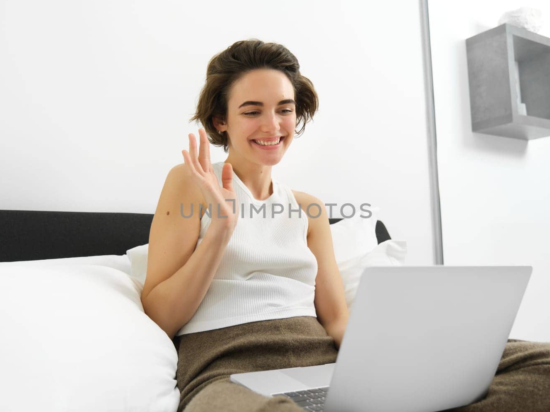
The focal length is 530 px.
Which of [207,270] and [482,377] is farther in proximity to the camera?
[207,270]

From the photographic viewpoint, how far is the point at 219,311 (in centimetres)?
116

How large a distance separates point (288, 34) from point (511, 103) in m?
1.00

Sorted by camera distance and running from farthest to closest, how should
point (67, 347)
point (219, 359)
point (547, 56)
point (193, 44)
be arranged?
1. point (547, 56)
2. point (193, 44)
3. point (219, 359)
4. point (67, 347)

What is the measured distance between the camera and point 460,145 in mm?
2407

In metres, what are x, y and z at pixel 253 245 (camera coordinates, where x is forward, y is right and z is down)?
(1.24, -0.05, 0.09)

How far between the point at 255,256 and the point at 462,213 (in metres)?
1.44

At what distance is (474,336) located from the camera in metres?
0.80

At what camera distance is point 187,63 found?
70.1 inches

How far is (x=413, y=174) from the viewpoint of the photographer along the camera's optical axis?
235cm

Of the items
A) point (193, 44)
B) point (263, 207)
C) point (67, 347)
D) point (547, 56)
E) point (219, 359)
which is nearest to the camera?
point (67, 347)

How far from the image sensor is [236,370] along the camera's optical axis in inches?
39.0

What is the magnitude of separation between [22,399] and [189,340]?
1.48 ft

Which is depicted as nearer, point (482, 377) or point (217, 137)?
point (482, 377)

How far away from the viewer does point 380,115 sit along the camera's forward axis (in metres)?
2.26

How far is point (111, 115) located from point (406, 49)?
140 cm

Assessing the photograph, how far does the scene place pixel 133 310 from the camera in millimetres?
1002

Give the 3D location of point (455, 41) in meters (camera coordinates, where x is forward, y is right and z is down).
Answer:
(2.46, 0.83, -0.76)

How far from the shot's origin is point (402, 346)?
2.36 feet

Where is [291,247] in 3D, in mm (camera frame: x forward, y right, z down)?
(1296, 41, 102)

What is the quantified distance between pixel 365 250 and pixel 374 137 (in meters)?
0.73

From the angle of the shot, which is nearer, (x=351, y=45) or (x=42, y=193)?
(x=42, y=193)

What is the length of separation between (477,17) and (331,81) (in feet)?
2.74
